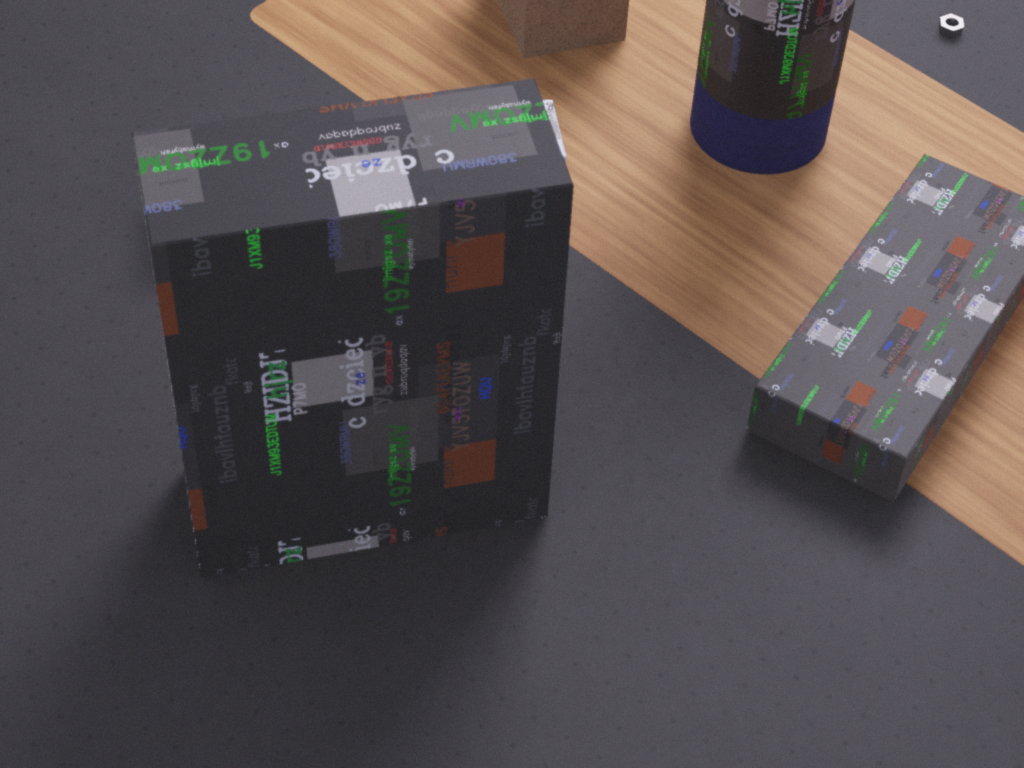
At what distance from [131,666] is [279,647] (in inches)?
2.53

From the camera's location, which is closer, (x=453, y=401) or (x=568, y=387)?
(x=453, y=401)

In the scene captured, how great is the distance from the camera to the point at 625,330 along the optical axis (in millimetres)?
995

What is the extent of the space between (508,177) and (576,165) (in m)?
0.321

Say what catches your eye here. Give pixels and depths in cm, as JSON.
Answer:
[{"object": "box", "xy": [360, 318], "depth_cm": 78.2}]

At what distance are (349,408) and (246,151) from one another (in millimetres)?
124

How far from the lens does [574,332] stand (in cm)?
99.3

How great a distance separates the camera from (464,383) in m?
0.829

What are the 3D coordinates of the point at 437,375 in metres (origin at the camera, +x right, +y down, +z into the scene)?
(-0.031, -0.004, 0.820)

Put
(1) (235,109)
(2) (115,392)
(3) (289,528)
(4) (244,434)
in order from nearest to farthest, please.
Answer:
(4) (244,434)
(3) (289,528)
(2) (115,392)
(1) (235,109)

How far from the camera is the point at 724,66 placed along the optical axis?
1028mm

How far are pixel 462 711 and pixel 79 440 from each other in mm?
234

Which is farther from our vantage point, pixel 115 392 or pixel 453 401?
pixel 115 392

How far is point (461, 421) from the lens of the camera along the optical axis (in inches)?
33.38

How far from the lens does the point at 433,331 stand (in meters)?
0.799

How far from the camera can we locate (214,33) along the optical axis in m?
1.130

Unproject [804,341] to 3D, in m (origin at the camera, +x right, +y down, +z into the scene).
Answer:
(0.140, -0.020, 0.948)

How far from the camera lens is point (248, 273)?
74.8 centimetres
